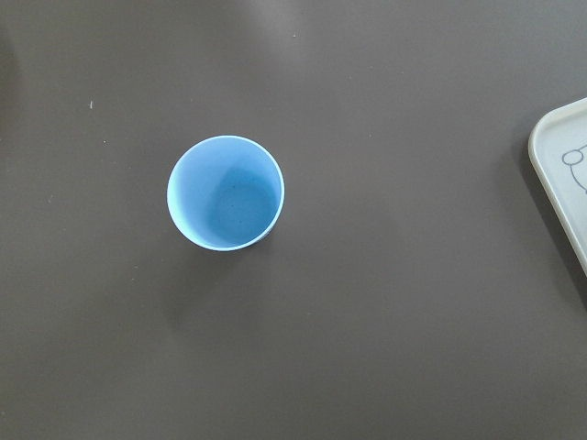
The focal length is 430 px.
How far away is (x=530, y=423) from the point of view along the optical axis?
33.0 centimetres

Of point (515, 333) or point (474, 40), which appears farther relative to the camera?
point (474, 40)

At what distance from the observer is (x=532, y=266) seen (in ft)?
1.14

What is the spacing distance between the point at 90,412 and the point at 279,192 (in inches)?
9.24

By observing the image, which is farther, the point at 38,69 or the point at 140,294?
the point at 38,69

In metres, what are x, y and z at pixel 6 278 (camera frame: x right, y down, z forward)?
(-0.242, 0.047, 0.359)

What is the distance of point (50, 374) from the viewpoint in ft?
1.13

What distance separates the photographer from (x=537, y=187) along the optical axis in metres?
0.36

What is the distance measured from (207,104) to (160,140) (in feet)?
0.17

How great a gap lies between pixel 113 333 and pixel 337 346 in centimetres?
18.3

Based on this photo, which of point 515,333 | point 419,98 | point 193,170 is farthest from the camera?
point 419,98

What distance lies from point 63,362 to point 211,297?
0.428 feet

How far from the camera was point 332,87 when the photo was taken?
1.238 feet

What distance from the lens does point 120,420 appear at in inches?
13.34

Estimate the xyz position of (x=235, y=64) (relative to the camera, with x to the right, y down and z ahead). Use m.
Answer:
(-0.053, -0.142, 0.383)

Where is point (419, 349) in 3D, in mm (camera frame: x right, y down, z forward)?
(100, 102, 341)

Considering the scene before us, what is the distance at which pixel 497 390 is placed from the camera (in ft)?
1.10

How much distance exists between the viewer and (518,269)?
13.72 inches

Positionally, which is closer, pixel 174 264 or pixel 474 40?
pixel 174 264

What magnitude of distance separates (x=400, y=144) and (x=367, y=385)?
0.661 ft

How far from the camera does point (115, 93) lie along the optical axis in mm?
382

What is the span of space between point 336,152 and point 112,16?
24.4 centimetres

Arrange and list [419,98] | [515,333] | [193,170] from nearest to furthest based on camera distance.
[193,170] → [515,333] → [419,98]
